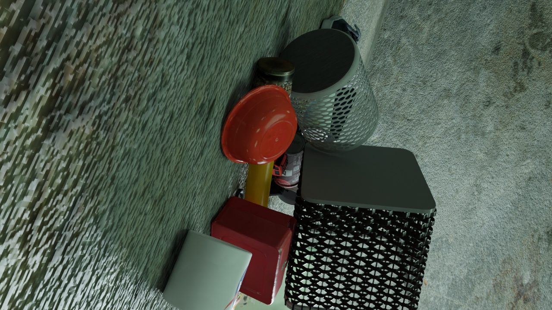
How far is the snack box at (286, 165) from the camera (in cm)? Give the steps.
Opposite edges: (296, 132), (287, 189)
Real size across the view: about 12.7 cm
Size in the image = sqrt((296 - 287)^2 + (189 - 132)^2) = 58 px
Focal length: about 400 px
Depth = focal length * real size / size in the image = 400 * 12.7 / 58 = 87.6 cm
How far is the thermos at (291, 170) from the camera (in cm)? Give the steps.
Opposite edges: (296, 134), (285, 203)
Real size across the view: about 18.8 cm
Size in the image = sqrt((296 - 285)^2 + (203 - 134)^2) = 70 px
Depth = focal length * real size / size in the image = 400 * 18.8 / 70 = 107.4 cm
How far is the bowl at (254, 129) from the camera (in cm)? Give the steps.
Opposite edges: (262, 85), (261, 164)
Real size across the view: about 11.3 cm
Size in the image = sqrt((262 - 261)^2 + (164 - 85)^2) = 79 px
Depth = focal length * real size / size in the image = 400 * 11.3 / 79 = 57.2 cm
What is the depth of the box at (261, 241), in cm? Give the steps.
Opposite edges: (268, 208), (239, 291)
Real size across the view: about 15.0 cm
Size in the image = sqrt((268 - 239)^2 + (291 - 208)^2) = 88 px
Depth = focal length * real size / size in the image = 400 * 15.0 / 88 = 68.2 cm
